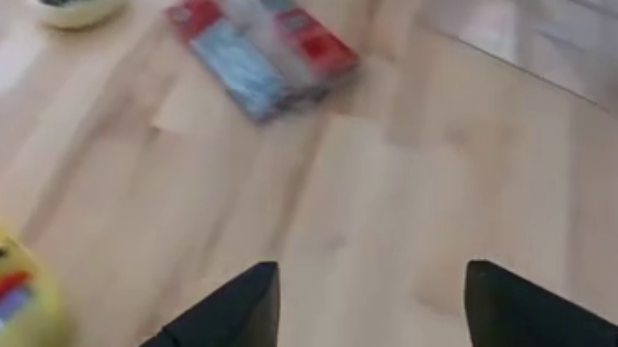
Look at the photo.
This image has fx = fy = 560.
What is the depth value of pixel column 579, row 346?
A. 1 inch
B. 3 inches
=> B
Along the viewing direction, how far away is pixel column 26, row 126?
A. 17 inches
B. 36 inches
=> A
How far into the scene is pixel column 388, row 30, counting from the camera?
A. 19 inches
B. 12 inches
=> A
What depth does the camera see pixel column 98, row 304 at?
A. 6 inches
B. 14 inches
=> B
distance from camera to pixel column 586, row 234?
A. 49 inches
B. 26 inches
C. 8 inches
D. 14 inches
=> D
